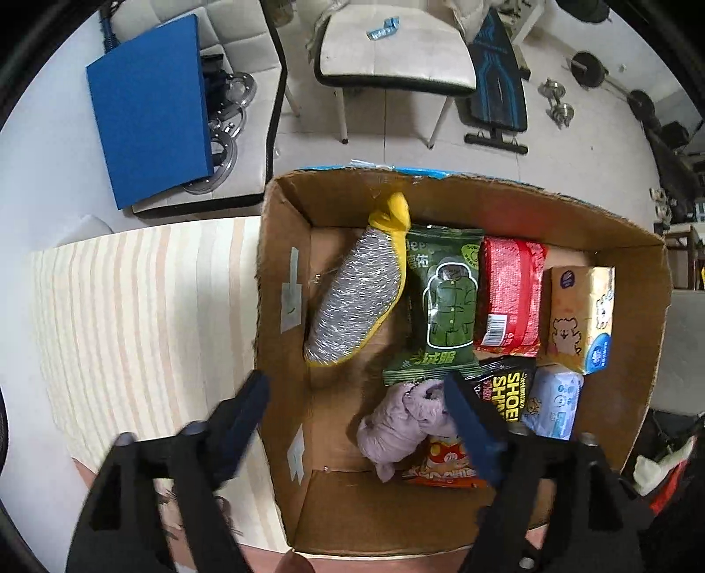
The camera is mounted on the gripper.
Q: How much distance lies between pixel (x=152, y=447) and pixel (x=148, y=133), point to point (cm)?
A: 65.7 centimetres
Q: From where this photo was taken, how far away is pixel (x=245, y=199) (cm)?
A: 51.7 centimetres
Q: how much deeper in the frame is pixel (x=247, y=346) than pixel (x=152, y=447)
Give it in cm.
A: 17.9 centimetres
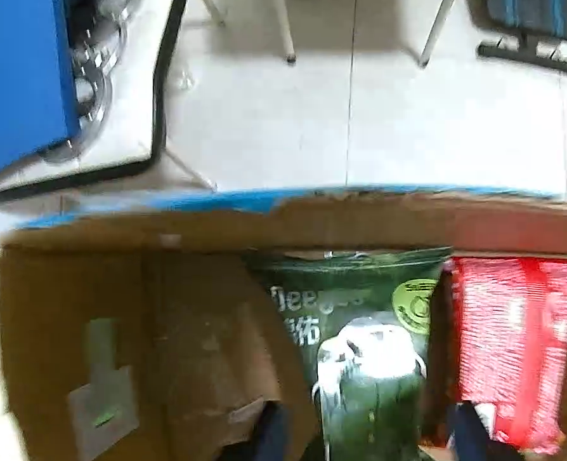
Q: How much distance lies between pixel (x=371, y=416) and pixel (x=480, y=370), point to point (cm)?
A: 5.5 centimetres
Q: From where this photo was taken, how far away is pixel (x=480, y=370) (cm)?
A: 14.4 centimetres
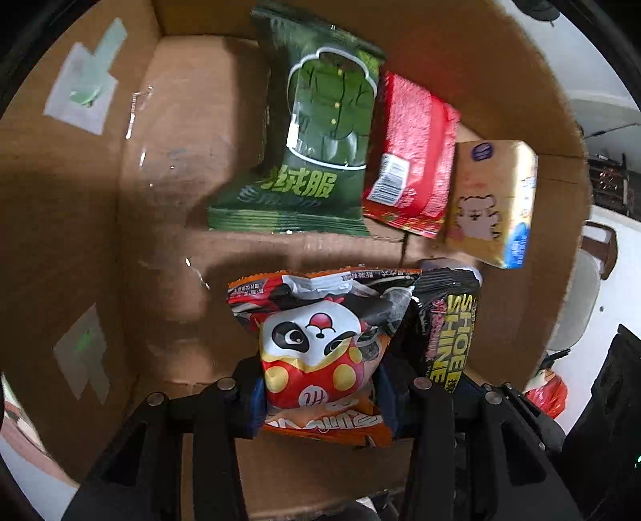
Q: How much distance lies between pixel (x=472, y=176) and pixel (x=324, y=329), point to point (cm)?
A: 15.7 centimetres
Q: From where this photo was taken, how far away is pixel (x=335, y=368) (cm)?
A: 8.4 centimetres
